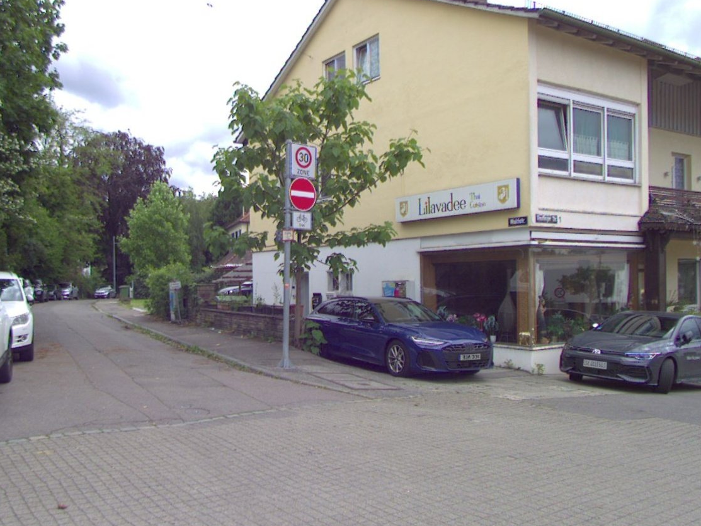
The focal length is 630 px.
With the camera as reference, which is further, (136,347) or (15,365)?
(136,347)

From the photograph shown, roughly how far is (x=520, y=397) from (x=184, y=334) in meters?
9.62

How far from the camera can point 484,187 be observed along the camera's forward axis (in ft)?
47.2

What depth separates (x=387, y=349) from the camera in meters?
12.2

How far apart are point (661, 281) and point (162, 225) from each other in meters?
34.5

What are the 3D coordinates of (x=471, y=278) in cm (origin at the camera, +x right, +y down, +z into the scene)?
(346, 44, 1930)

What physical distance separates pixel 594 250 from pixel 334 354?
6.36 metres

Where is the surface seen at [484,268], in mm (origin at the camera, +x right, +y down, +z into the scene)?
(3797, 151, 19118)

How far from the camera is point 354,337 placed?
1309cm

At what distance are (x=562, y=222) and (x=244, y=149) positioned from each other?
22.7 feet

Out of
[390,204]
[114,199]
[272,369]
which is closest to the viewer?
[272,369]

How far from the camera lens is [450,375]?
12.1m

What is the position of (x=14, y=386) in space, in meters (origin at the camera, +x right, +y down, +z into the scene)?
(-4.68, 1.66, 8.07)

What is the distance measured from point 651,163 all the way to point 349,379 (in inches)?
527

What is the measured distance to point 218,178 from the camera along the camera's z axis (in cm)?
1381

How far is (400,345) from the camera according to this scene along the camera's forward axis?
12.0 meters

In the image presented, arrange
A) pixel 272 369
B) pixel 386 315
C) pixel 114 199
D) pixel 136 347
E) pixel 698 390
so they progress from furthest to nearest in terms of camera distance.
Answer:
pixel 114 199 → pixel 386 315 → pixel 136 347 → pixel 698 390 → pixel 272 369

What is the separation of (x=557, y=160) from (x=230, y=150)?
7.00 m

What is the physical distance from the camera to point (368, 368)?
482 inches

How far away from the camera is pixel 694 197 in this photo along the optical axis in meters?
17.8

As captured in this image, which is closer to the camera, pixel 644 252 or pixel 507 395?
pixel 507 395

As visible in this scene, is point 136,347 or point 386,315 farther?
point 386,315

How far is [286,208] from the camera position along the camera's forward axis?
11.4 m
